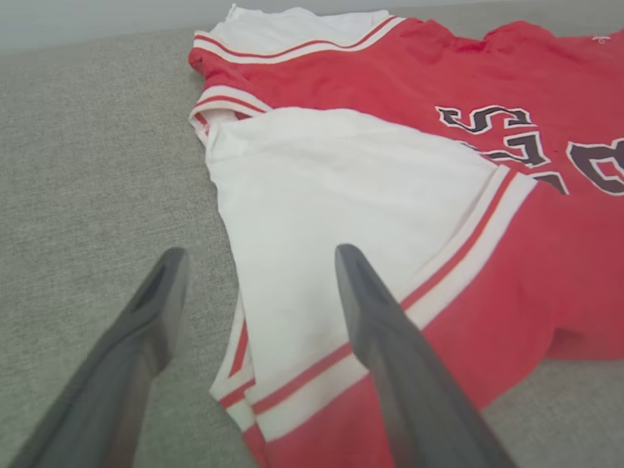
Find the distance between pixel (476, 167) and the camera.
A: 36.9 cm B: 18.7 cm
B
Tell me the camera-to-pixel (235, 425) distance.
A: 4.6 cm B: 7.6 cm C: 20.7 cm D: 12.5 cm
D
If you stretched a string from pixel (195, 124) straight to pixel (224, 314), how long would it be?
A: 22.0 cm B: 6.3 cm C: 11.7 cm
C
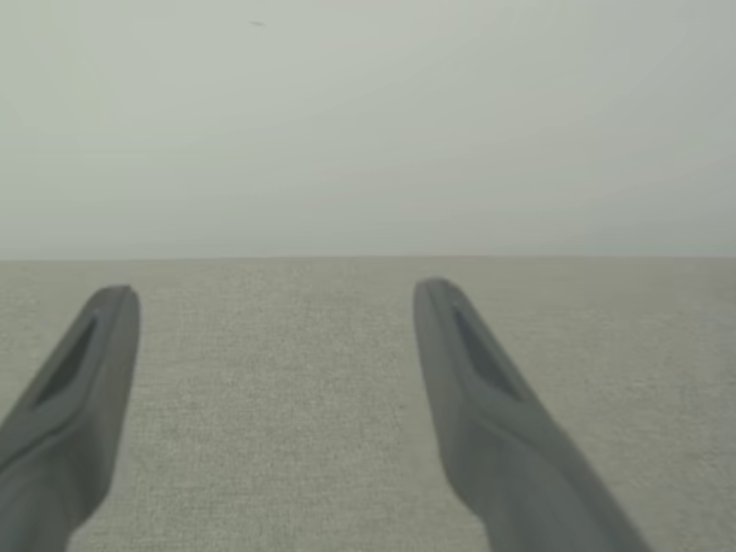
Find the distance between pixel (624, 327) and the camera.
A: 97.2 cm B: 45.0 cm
B
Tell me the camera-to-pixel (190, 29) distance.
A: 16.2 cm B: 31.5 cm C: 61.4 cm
C
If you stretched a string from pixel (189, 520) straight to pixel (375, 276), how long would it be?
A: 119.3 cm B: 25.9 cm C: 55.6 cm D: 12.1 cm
B
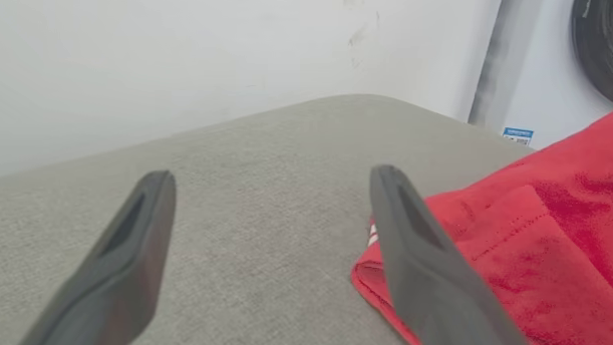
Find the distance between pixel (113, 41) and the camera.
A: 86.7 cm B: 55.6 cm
B
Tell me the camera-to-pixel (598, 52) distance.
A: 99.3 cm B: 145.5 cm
A
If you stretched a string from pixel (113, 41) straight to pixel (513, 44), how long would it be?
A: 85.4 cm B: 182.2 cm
A
